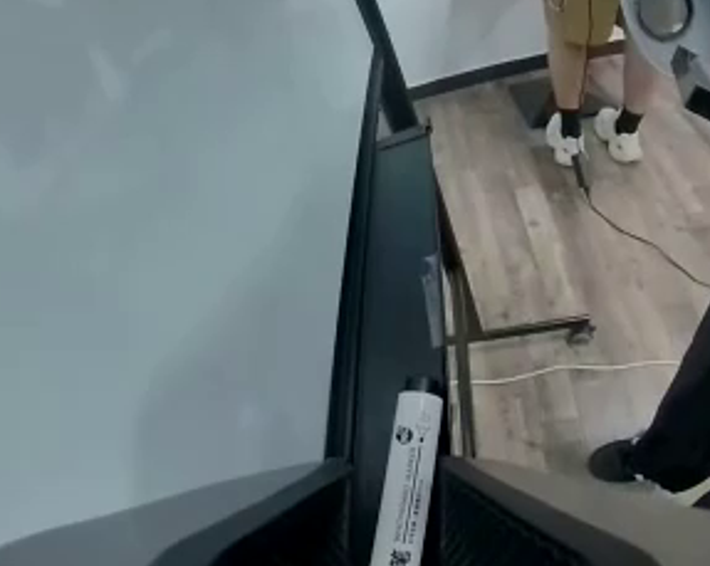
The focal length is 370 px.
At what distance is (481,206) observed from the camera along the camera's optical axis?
4.156 ft

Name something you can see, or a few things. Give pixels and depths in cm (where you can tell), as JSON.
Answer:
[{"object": "wood floor", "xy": [644, 260], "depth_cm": 90.4}, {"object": "white whiteboard marker", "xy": [397, 542]}, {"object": "black tray", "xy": [392, 260], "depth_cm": 19.8}]

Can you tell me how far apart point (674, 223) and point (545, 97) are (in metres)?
0.82

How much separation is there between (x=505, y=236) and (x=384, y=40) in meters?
0.93

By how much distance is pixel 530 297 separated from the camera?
100.8cm

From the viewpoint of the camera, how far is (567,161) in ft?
3.92

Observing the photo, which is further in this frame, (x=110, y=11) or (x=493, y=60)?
(x=493, y=60)

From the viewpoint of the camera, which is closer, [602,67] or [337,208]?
[337,208]

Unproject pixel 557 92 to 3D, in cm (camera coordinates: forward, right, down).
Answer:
(107.1, 67.7, -65.3)

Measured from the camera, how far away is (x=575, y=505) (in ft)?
0.22

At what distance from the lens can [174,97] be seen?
0.337ft

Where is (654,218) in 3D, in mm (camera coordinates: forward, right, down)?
(953, 938, -204)

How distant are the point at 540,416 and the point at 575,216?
666 millimetres

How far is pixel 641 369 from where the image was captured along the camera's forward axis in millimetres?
768

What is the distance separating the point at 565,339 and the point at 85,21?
41.77 inches

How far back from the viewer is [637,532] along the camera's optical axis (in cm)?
5.2

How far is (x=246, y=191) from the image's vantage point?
133mm

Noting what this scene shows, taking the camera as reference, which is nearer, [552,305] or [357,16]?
[357,16]
